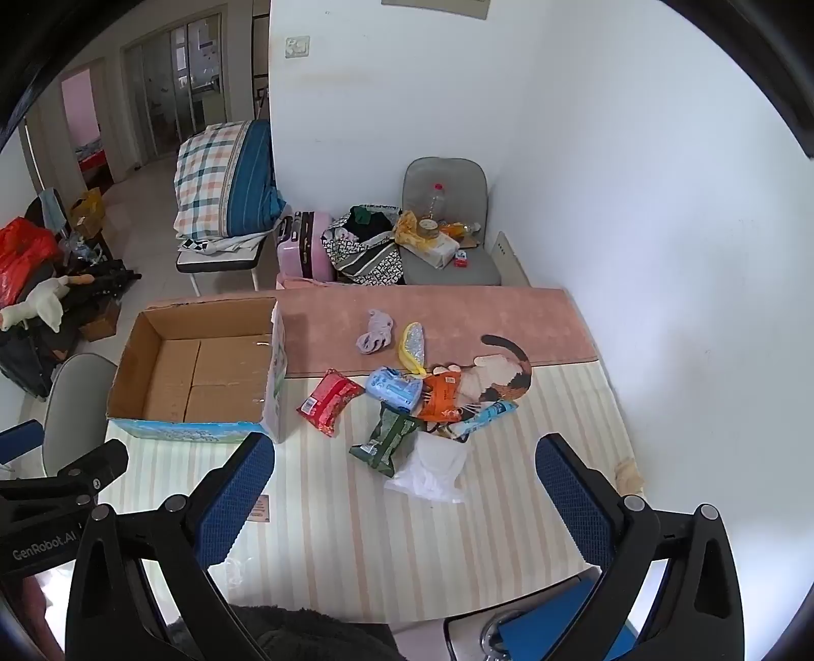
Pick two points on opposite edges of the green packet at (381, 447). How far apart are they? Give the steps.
Actual size ≈ 10.9 cm
Endpoints: (370, 465), (404, 414)
Size in the image = √((404 - 370)² + (465 - 414)²) = 61 px
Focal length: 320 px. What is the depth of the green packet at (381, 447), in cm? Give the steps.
Depth = focal length · actual size / size in the image = 320 · 10.9 / 61 = 57.2 cm
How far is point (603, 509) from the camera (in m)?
0.065
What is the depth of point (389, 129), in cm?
107.5
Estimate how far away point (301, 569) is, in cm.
40.4
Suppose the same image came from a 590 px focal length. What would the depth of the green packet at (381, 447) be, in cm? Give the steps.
Depth = focal length · actual size / size in the image = 590 · 10.9 / 61 = 105.4 cm
